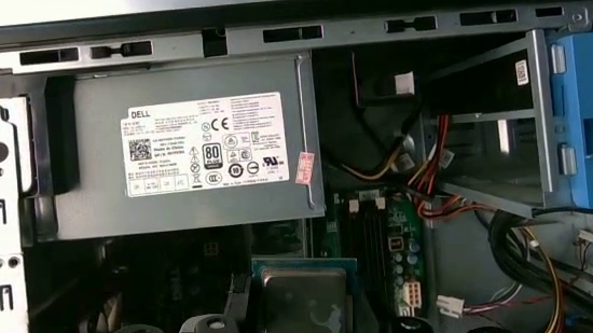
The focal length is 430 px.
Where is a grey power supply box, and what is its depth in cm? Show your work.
Location: (207, 143)
Edge pixels: (78, 156), (317, 134)
Apparent size = √((317 - 78)² + (156 - 134)²) = 240 px
Physical size ≈ 11.5 cm
Distance = focal length · physical size / apparent size = 430 · 11.5 / 240 = 20.6 cm
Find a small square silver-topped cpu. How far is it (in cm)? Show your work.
Location: (303, 317)
Edge pixels: (263, 314), (346, 314)
Apparent size = 346 - 263 = 83 px
Physical size ≈ 2.9 cm
Distance = focal length · physical size / apparent size = 430 · 2.9 / 83 = 15.0 cm
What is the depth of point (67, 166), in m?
0.20
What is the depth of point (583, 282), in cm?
34.8
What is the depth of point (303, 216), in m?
0.20
